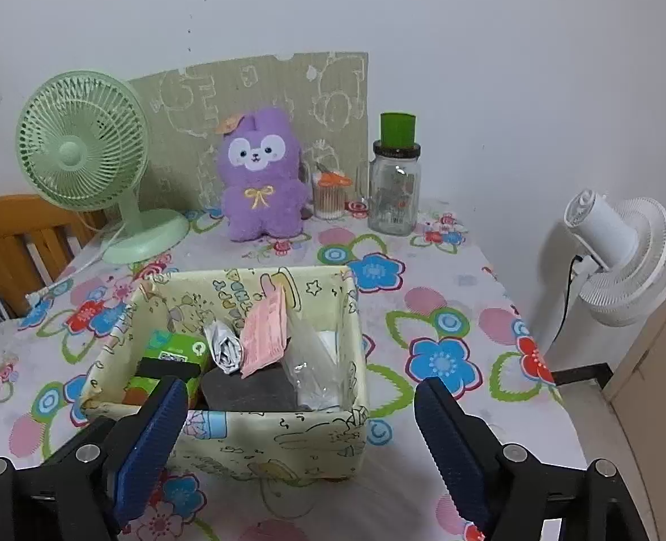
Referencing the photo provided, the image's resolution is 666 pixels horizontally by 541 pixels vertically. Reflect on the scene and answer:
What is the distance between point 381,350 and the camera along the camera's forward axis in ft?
1.164

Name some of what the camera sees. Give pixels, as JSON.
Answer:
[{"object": "white fan", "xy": [626, 264]}]

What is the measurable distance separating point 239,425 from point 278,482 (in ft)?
0.316

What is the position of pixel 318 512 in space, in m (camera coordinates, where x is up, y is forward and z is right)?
(-0.181, 0.216, -0.007)

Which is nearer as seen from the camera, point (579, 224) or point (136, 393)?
point (136, 393)

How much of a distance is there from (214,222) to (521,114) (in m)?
0.631

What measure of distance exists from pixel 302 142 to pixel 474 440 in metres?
0.593

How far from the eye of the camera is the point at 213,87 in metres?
0.527

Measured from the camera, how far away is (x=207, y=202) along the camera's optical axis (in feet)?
2.138

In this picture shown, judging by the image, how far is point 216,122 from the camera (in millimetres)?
564

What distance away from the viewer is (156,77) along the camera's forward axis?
500 mm

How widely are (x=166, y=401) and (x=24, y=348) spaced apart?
447mm

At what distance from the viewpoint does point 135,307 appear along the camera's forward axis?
26.9 centimetres

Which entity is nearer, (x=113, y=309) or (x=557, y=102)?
(x=113, y=309)

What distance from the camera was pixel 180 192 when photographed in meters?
0.634

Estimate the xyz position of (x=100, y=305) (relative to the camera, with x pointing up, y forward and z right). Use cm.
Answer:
(-4.7, 41.6, -33.0)

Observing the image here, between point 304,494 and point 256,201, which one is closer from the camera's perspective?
point 304,494

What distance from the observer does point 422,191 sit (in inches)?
25.98
